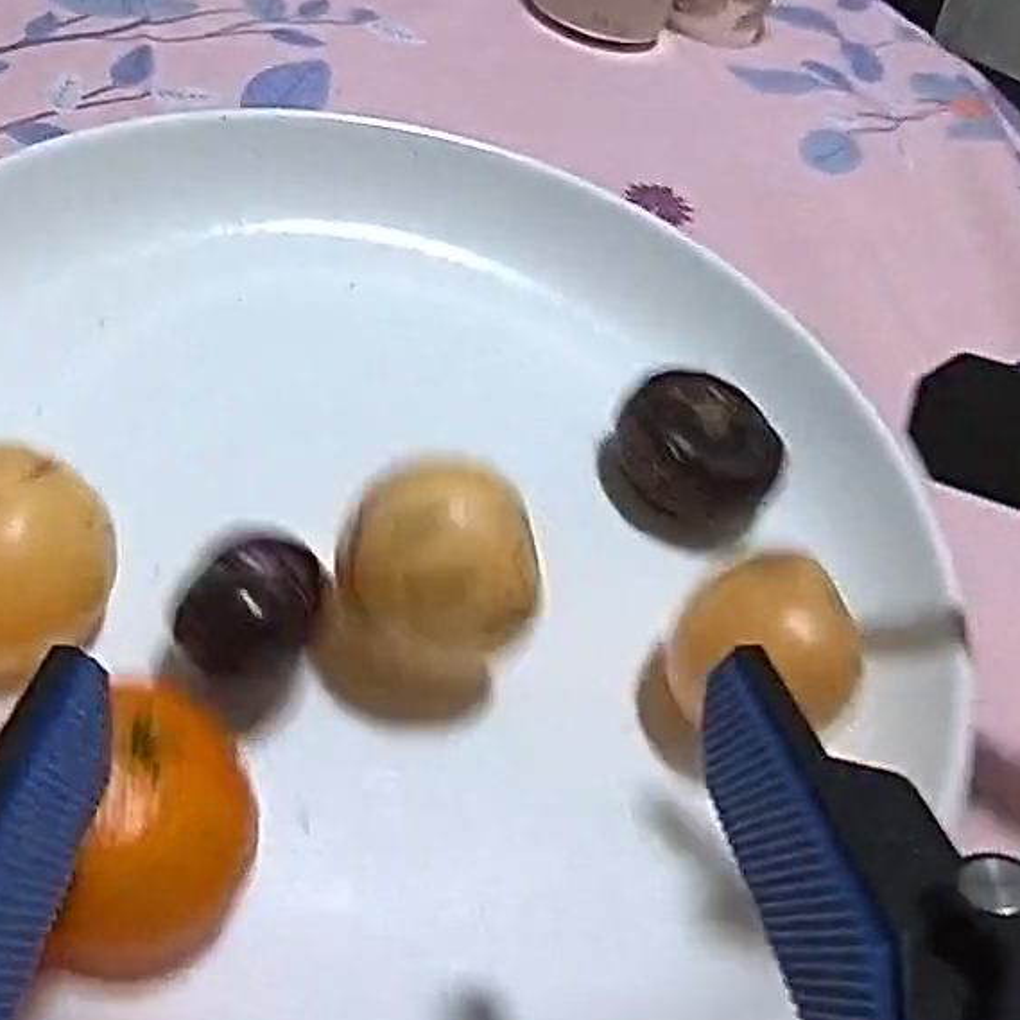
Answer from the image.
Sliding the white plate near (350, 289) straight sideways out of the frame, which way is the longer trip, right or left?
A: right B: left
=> A
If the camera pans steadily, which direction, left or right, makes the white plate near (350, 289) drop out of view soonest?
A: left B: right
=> B
